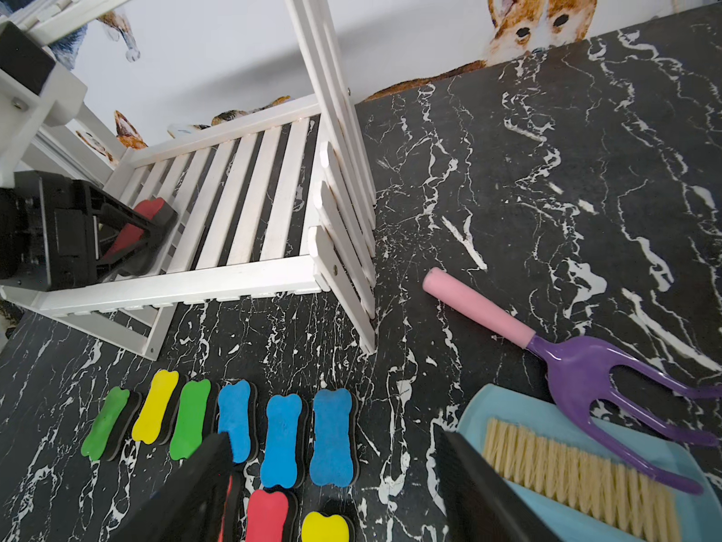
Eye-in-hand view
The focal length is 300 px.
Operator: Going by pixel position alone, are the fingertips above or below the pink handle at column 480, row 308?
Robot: Below.
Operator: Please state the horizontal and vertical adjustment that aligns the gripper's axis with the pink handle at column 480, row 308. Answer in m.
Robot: right 0.125, then down 0.060
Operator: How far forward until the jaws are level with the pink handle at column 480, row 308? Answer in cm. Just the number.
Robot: 17.2
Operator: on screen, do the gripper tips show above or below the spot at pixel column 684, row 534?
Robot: Above.
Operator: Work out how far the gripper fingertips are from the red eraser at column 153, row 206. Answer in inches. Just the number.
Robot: 11.7
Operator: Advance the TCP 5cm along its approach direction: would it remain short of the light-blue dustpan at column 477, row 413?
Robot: Yes.
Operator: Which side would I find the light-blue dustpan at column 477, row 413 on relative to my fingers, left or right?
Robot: right
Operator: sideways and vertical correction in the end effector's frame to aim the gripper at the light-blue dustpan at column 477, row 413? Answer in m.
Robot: right 0.111, then down 0.118
